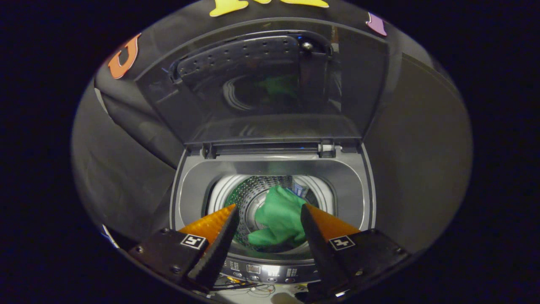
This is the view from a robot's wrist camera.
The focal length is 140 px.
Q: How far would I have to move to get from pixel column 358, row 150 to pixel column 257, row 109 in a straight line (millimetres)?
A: Roughly 185 millimetres.
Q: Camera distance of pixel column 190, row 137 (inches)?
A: Roughly 8.9 inches.
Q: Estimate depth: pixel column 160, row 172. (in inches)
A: Roughly 27.4 inches.
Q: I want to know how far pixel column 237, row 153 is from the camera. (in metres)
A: Roughly 0.230 metres.
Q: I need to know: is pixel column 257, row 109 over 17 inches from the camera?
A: No.
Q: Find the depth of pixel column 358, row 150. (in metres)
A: Roughly 0.206 metres.
